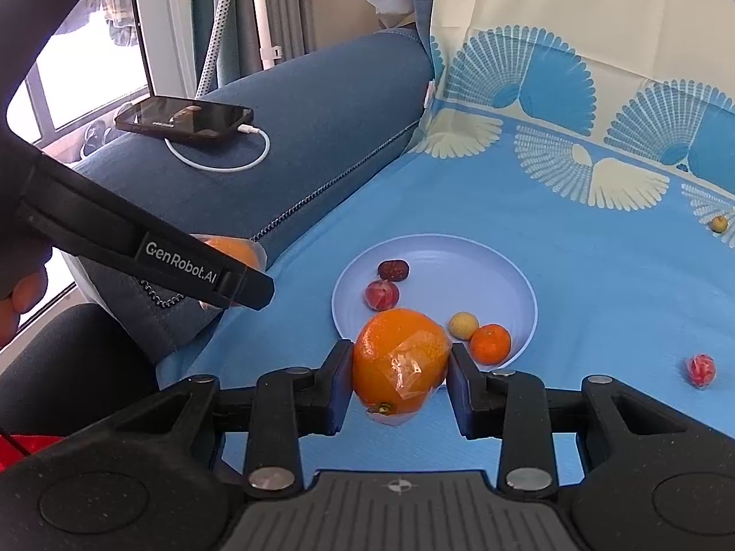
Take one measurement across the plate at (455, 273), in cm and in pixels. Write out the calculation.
True size ≈ 20.2 cm
Opposite edges: (339, 276), (537, 312)
Apparent size = √((537 - 339)² + (312 - 276)²) = 201 px
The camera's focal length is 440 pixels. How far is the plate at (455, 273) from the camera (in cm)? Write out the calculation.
Depth = focal length · true size / apparent size = 440 · 20.2 / 201 = 44.2 cm
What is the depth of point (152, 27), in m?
0.923
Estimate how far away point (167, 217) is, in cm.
36.2
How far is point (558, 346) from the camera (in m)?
0.402
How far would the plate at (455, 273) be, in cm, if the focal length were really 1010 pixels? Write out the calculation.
Depth = focal length · true size / apparent size = 1010 · 20.2 / 201 = 101.5 cm
